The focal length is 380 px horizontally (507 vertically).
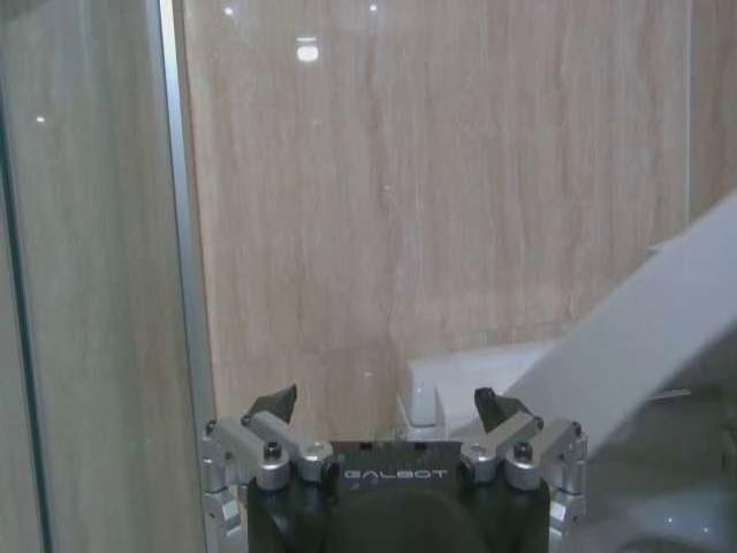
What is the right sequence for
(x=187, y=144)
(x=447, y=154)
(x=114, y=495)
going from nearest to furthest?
(x=114, y=495) → (x=187, y=144) → (x=447, y=154)

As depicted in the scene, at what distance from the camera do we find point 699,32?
85.8cm

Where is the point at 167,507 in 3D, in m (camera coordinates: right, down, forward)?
(-0.356, 0.301, 0.659)

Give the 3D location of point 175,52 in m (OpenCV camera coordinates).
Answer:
(-0.369, -0.326, 0.712)

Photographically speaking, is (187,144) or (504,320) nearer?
(187,144)

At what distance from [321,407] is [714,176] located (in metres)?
0.97

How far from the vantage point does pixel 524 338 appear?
824 millimetres

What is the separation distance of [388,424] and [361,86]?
1.763 feet

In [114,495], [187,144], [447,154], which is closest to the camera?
[114,495]

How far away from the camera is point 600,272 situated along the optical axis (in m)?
0.84

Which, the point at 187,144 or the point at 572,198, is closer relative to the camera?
the point at 187,144

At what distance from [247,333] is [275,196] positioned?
0.715 feet

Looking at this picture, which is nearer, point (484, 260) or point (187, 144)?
point (187, 144)

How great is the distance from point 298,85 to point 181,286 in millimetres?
380

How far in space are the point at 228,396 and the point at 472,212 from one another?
588mm

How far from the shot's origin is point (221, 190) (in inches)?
29.83

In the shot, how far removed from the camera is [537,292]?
32.46 inches

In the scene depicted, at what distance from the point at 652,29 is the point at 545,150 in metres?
0.34

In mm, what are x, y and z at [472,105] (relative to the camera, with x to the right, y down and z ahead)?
(225, -286, 810)

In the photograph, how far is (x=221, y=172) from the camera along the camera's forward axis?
75.8 centimetres

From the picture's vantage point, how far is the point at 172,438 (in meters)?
0.67

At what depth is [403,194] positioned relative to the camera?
0.79 m

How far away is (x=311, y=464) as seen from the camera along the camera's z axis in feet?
0.42
